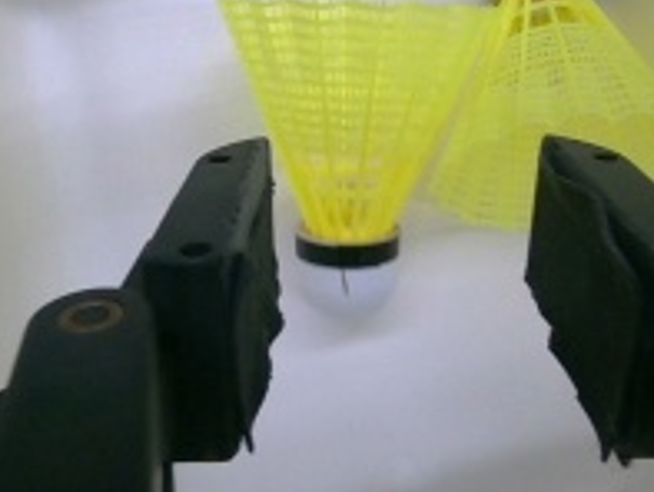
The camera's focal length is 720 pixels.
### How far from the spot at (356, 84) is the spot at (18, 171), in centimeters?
10.3

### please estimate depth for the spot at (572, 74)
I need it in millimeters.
170

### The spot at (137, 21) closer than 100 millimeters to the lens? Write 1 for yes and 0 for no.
0

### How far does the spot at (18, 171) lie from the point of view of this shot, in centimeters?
19.8

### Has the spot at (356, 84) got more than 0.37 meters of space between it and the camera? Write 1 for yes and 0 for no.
0

